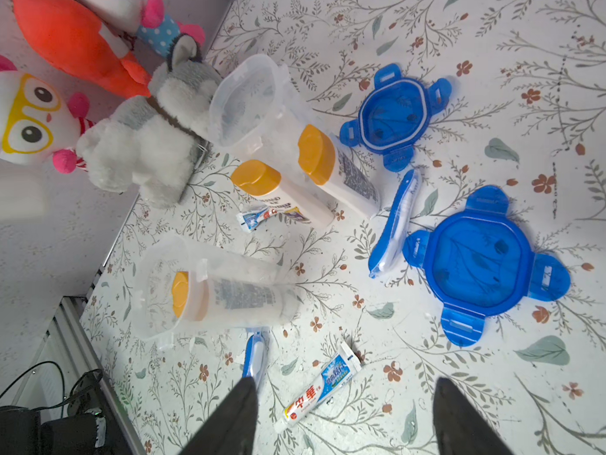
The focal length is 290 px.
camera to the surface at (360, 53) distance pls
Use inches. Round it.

approx. 15 in

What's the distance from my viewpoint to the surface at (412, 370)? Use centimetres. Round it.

approx. 25 cm

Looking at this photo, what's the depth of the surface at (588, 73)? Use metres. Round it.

approx. 0.22 m

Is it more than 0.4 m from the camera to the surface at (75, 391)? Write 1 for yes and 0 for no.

1

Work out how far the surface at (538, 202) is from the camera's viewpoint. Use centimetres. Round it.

approx. 22 cm

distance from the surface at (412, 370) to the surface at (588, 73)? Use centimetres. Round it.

approx. 29 cm

